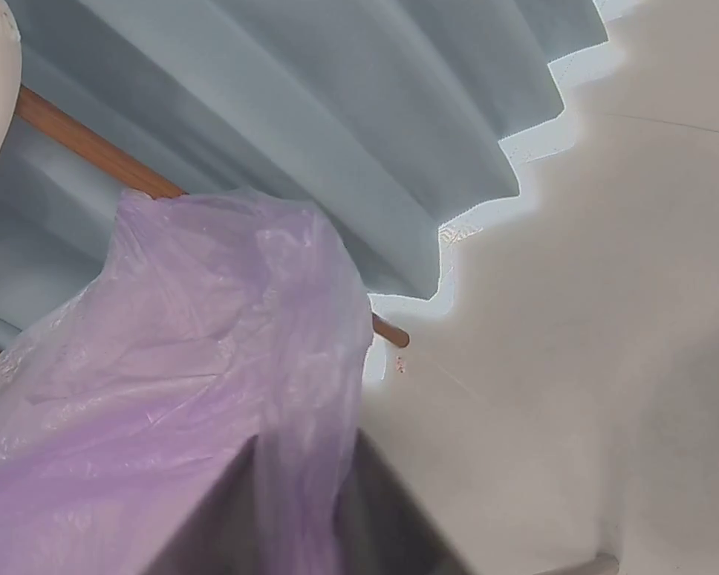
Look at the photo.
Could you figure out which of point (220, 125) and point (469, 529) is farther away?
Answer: point (469, 529)
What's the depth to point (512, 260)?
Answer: 59.0 cm
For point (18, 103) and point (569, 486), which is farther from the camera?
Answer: point (569, 486)
